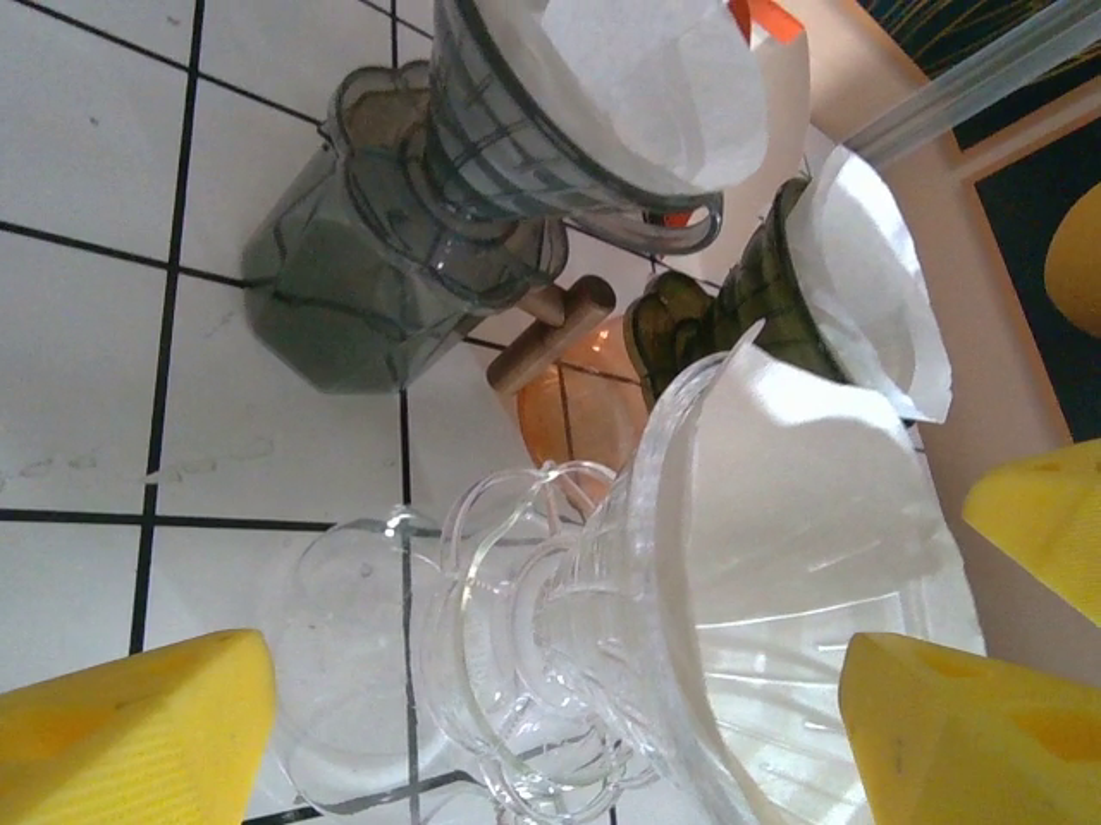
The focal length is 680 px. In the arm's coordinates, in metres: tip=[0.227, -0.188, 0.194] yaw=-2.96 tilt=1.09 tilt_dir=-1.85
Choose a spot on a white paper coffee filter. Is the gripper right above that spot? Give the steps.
White paper coffee filter: pixel (850, 241)
Spot straight below the gripper: (185, 709)
Error right in the picture ≈ 0.167 m
Error up in the picture ≈ 0.175 m
Picture right, in the arm's axes = (cos(yaw), sin(yaw)) = (cos(-2.96), sin(-2.96)) = (-0.984, -0.181)
Picture up, in the arm's axes = (-sin(yaw), cos(yaw)) = (0.181, -0.984)
Move = error right × picture right + error up × picture up = 0.167 × (-0.984, -0.181) + 0.175 × (0.181, -0.984) = (-0.133, -0.202) m
Goal = tip + move = (0.227, -0.188) + (-0.133, -0.202) = (0.094, -0.390) m
Distance to move = √((-0.133)² + (-0.202)²) = 0.242 m
Lined up (within 0.02 m)? 0.242 ≥ 0.02, so no
